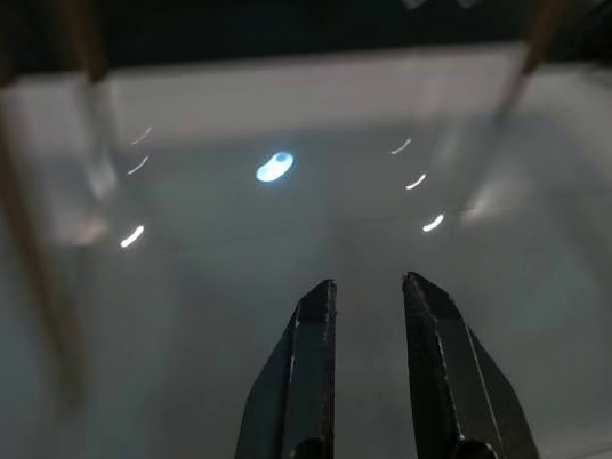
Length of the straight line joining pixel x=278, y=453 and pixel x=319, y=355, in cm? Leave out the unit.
1.8
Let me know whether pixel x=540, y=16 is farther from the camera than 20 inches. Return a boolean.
True
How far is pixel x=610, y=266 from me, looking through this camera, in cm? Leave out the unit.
81.2
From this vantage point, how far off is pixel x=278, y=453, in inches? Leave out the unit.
2.7
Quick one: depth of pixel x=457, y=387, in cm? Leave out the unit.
7.3
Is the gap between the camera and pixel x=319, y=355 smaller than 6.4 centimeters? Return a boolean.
False
